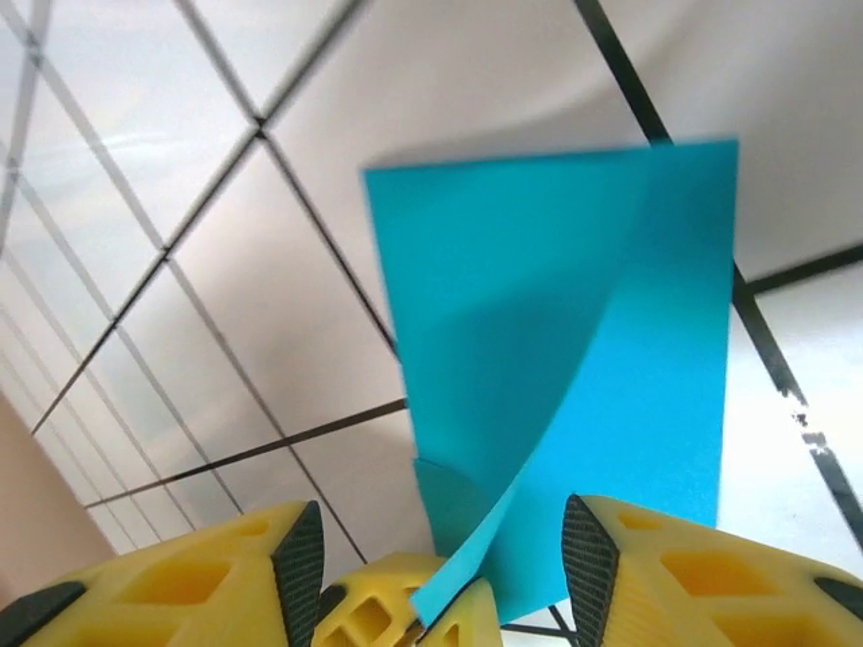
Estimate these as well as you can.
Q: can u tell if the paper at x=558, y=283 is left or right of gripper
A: right
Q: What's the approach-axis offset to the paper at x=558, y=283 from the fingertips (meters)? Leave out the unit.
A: 0.053
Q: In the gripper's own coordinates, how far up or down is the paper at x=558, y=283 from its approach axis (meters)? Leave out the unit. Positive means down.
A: -0.025
